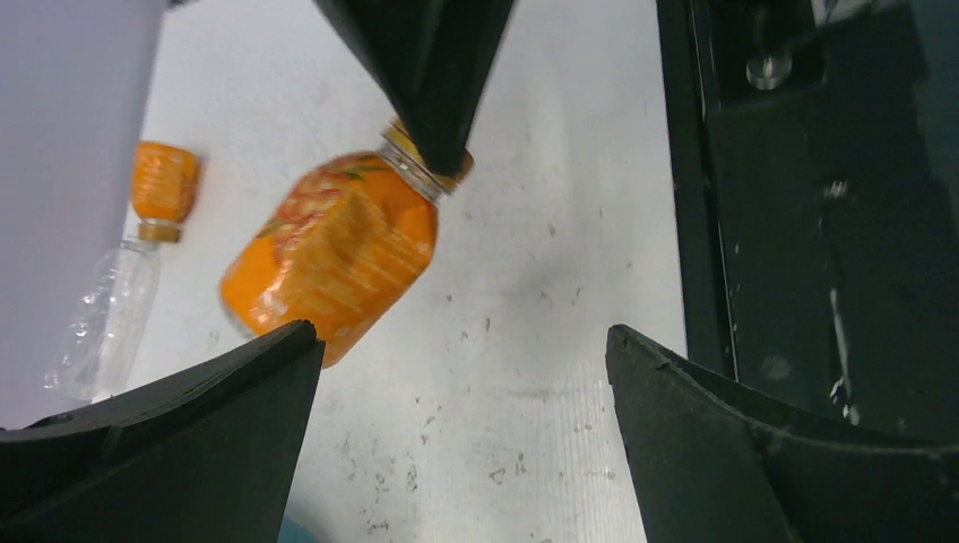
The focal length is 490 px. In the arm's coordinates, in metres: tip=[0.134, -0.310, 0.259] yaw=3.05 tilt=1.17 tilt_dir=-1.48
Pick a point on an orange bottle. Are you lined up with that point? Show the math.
Orange bottle: at (337, 253)
Spot straight below the gripper: (603, 374)
Gap right in the picture ≈ -0.060 m
Gap up in the picture ≈ 0.036 m
Picture right, in the arm's axes = (cos(yaw), sin(yaw)) = (cos(3.05), sin(3.05)) = (-0.996, 0.091)
Picture up, in the arm's axes = (-sin(yaw), cos(yaw)) = (-0.091, -0.996)
Move = gap right × picture right + gap up × picture up = -0.060 × (-0.996, 0.091) + 0.036 × (-0.091, -0.996) = (0.056, -0.041) m
Target = tip + move = (0.134, -0.310) + (0.056, -0.041) = (0.190, -0.351) m
Length of the move = √(0.056² + (-0.041)²) = 0.069 m
Lined up (within 0.02 m)? 0.069 ≥ 0.02, so no
